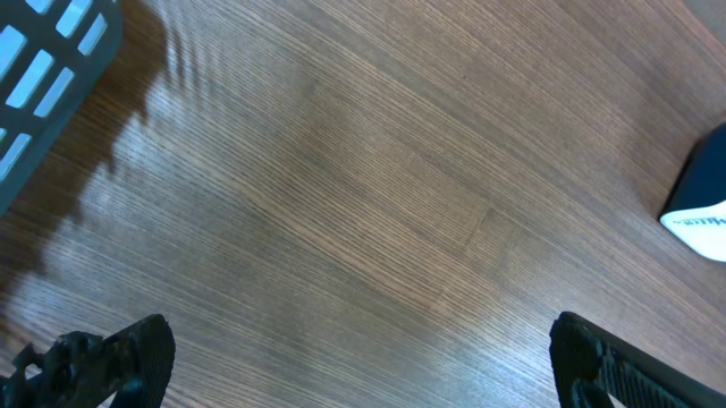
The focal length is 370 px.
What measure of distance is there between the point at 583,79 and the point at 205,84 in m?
0.310

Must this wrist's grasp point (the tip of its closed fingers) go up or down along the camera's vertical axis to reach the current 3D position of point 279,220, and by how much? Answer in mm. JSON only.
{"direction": "up", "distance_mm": 23}

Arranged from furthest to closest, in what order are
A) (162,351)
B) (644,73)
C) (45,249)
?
(644,73) → (45,249) → (162,351)

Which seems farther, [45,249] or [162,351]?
[45,249]

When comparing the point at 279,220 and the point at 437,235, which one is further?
the point at 437,235

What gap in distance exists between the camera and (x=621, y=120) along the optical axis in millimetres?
332

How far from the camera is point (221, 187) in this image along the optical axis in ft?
0.798

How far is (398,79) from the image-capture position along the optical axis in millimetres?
277

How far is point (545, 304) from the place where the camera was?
0.308 meters

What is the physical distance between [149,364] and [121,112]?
0.202 m

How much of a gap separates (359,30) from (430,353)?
0.814ft

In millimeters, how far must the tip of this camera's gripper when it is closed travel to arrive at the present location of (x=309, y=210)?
170

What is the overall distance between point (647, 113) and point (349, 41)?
0.938ft

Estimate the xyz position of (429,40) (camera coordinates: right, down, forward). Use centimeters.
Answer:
(5.1, -12.8, 28.4)

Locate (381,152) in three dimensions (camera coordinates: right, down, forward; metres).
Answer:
(0.013, -0.039, 0.273)

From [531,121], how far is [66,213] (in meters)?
0.340

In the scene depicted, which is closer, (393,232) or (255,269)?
(255,269)

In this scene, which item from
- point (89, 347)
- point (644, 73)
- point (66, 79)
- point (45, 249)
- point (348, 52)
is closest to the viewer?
point (89, 347)

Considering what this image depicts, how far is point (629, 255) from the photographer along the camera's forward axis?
0.332m

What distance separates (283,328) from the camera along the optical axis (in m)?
0.252

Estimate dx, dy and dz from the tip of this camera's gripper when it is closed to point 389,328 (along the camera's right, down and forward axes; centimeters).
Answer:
(2.0, 5.7, 17.7)

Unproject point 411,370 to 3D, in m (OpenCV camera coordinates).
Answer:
(0.036, 0.124, 0.276)

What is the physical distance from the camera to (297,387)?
0.835 ft

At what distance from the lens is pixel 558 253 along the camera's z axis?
1.024ft

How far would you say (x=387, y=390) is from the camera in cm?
27.1

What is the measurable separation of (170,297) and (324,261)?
0.102m

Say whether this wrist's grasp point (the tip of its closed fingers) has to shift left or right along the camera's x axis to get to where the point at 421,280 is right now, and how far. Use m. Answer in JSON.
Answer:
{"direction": "right", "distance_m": 0.044}
